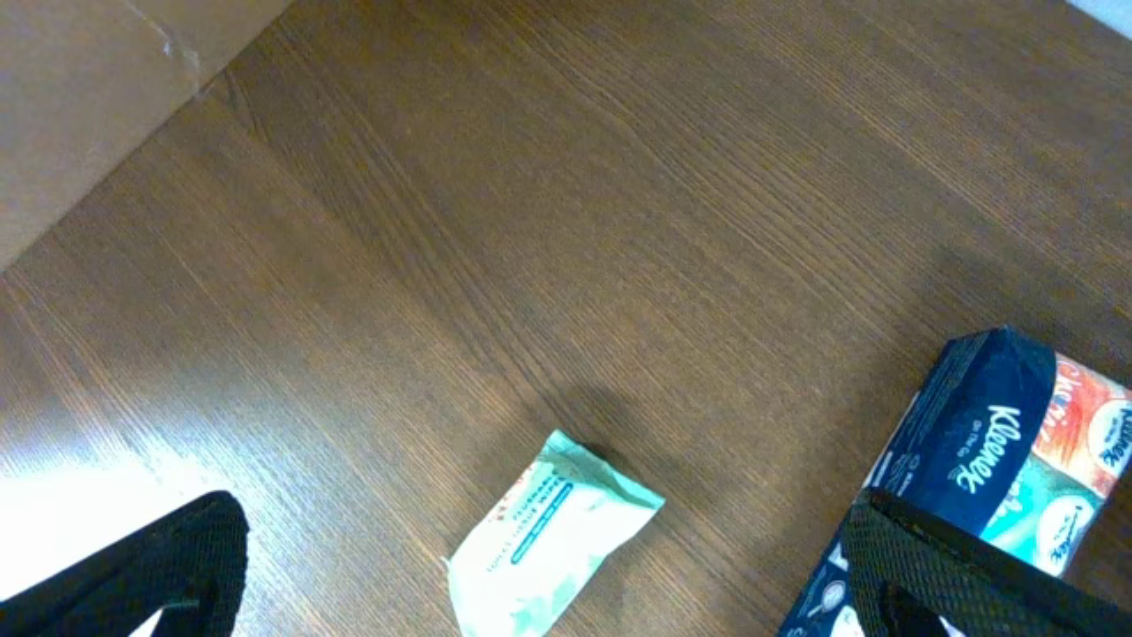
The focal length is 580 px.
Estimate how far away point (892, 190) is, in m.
0.350
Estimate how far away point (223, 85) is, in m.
0.418
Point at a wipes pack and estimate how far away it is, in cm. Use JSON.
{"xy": [572, 510], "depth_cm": 28.8}
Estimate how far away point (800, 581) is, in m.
0.311
